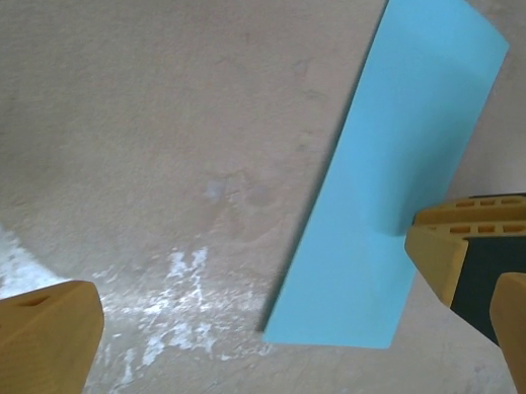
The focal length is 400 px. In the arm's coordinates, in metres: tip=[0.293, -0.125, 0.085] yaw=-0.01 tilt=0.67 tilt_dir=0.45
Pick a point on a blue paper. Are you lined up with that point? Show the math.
Blue paper: at (433, 63)
Where the gripper would land, going straight down: (184, 212)
Error right in the image ≈ 0.140 m
Error up in the image ≈ 0.058 m
Image right, in the arm's axes = (cos(yaw), sin(yaw)) = (cos(-0.01), sin(-0.01)) = (1.000, -0.010)
Image up, in the arm's axes = (-sin(yaw), cos(yaw)) = (0.010, 1.000)
Move = error right × image right + error up × image up = 0.140 × (1.000, -0.010) + 0.058 × (0.010, 1.000) = (0.141, 0.057) m
Goal = tip + move = (0.293, -0.125) + (0.141, 0.057) = (0.434, -0.068) m
Length of the move = √(0.141² + 0.057²) = 0.152 m
Lined up (within 0.02 m)? 0.152 ≥ 0.02, so no
